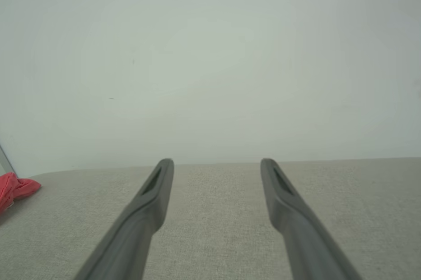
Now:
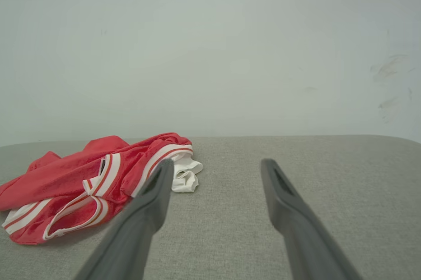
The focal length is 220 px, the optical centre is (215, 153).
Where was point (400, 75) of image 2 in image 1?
out of view
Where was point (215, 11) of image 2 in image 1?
[241, 36]
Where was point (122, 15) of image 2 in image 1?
[150, 47]
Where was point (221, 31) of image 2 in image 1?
[248, 55]
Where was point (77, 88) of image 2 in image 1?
[108, 117]
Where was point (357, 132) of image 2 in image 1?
[402, 151]
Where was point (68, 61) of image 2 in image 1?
[101, 92]
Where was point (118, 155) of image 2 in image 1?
hidden
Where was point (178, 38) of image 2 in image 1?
[205, 64]
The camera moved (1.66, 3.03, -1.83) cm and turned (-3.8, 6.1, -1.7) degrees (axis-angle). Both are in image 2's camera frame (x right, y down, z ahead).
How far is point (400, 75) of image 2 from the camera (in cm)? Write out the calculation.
In image 1: out of view, so can't triangulate
Depth ≈ 53.7 cm
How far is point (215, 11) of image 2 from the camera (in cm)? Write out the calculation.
In image 1: (241, 36)
Lens distortion: small
Corrected for the turn = (241, 36) rotated by (3.8, -6.1, 1.7) degrees = (222, 18)
Disparity in x = 222 - 215 = 7 px, too small to triangulate
Depth ≈ 53.5 cm
